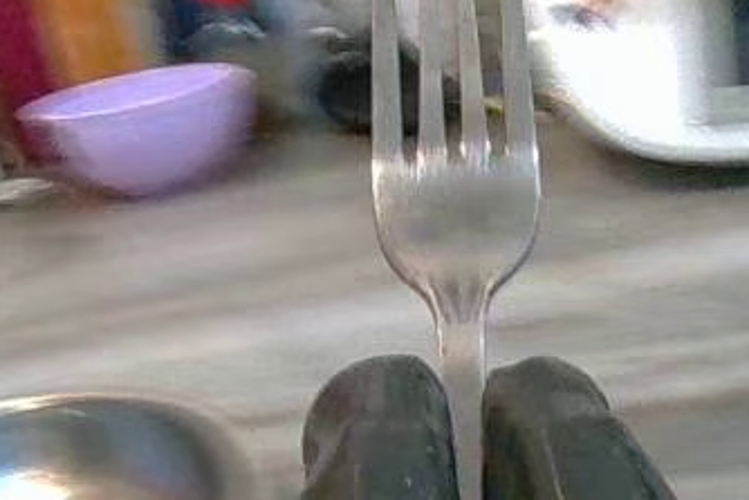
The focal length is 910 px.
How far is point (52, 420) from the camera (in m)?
0.256
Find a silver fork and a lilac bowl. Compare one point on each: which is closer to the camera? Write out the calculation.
Silver fork: at (458, 214), depth ≈ 12.1 cm
Lilac bowl: at (144, 133), depth ≈ 54.6 cm
Compare the depths: 12.1 < 54.6
Closer: silver fork
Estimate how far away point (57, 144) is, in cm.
54.9
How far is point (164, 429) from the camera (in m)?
0.239
